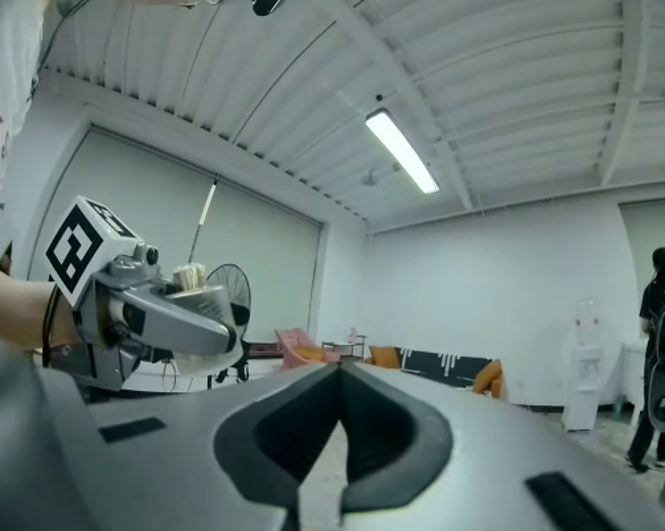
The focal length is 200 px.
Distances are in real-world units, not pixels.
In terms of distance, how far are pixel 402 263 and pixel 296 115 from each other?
8.811 ft

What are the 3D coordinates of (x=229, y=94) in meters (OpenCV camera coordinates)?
(-0.999, -1.610, 1.428)

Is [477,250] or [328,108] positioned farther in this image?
[477,250]

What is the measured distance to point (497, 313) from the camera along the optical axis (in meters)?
2.08

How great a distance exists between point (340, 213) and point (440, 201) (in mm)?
1678

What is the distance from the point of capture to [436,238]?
9.714 ft

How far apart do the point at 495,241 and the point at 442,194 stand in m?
1.03

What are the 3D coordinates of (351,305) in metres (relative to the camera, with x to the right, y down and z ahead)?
(0.323, 0.711, 3.438)

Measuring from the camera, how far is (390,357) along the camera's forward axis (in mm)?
2744

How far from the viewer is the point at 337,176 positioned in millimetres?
2600

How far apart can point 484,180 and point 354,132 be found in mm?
1815

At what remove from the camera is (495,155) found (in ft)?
5.46

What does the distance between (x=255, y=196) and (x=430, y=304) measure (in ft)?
9.84

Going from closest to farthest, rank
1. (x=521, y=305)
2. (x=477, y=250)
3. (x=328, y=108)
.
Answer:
(x=328, y=108), (x=521, y=305), (x=477, y=250)

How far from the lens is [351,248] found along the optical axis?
356.2cm

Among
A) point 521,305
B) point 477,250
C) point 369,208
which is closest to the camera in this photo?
point 521,305

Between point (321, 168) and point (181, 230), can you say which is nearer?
point (181, 230)

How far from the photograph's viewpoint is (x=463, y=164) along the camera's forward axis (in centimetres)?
194.4

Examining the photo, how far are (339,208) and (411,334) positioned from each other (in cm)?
242.3

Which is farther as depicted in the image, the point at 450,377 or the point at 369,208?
the point at 369,208

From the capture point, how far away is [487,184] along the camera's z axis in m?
2.16

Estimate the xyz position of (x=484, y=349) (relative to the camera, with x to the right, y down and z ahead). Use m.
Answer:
(1.983, 1.116, 2.088)

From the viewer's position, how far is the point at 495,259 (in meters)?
2.26
